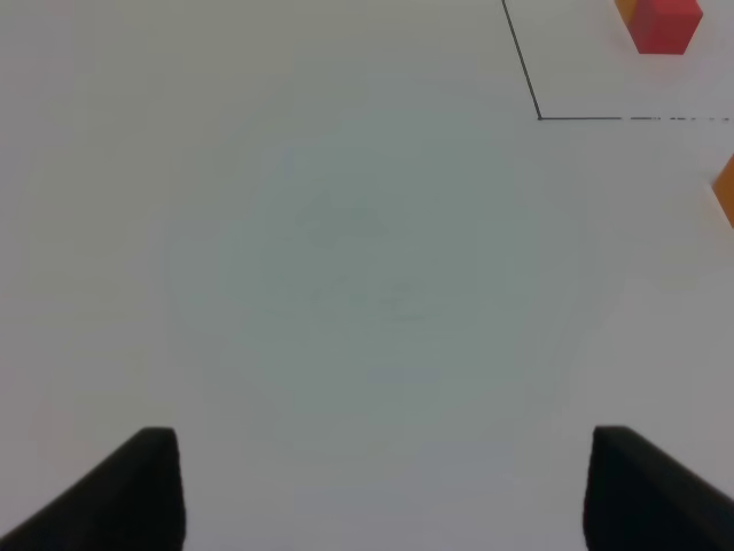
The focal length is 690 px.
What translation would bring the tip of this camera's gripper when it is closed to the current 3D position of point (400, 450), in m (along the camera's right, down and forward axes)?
(0.011, 0.058, 0.237)

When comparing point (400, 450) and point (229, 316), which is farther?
point (229, 316)

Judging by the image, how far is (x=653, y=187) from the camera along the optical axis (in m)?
0.505

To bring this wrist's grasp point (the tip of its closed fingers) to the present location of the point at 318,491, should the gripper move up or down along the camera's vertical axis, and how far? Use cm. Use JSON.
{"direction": "down", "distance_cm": 7.4}

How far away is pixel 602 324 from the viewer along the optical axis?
423mm

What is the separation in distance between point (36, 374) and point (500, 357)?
25.3cm

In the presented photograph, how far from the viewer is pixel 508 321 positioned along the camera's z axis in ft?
1.374

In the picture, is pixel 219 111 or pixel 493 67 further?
pixel 493 67

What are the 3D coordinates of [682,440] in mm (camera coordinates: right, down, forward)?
(167, 86, 379)

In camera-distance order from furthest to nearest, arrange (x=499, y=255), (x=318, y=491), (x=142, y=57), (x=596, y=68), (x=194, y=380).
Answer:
(x=596, y=68)
(x=142, y=57)
(x=499, y=255)
(x=194, y=380)
(x=318, y=491)

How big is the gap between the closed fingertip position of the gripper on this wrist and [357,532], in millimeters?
229

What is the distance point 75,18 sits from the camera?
1.884 ft

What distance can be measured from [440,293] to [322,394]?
0.331 ft

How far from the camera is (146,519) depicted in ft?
0.307

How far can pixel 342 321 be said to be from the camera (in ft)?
1.338

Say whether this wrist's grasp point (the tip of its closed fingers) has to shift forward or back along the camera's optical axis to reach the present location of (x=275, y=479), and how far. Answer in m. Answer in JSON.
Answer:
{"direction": "forward", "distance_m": 0.222}

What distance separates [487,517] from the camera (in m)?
0.344

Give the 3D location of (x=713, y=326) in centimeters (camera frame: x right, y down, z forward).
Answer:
(20.8, 2.9, 43.0)

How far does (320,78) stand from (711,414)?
0.366m

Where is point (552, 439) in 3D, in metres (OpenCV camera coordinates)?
(0.095, 0.085, 0.372)

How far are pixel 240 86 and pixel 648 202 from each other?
314 mm

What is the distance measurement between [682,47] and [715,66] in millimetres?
32

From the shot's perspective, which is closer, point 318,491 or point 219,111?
point 318,491

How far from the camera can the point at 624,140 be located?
535 mm

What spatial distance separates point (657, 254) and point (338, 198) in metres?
0.215

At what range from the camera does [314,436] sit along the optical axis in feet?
1.187

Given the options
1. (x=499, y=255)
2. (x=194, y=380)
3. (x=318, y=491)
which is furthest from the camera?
(x=499, y=255)
